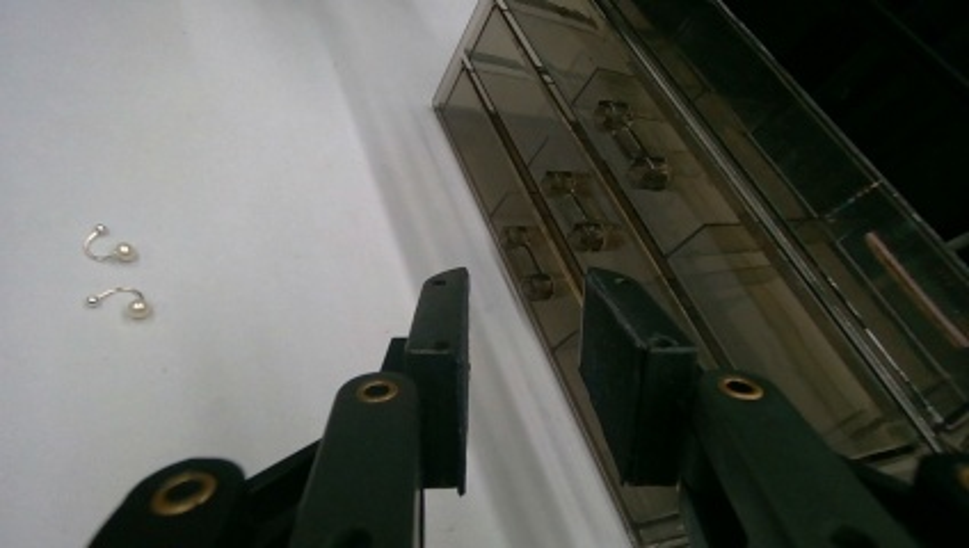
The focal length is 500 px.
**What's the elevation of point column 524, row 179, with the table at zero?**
Roughly 35 mm.

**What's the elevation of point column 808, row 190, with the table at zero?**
Roughly 77 mm.

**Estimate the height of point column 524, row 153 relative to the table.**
Roughly 42 mm.

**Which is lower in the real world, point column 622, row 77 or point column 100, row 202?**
Point column 100, row 202.

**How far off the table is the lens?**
Roughly 161 mm.

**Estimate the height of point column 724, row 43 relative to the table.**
Roughly 93 mm.

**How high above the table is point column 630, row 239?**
Roughly 65 mm.

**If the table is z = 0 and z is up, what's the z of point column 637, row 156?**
Roughly 85 mm.

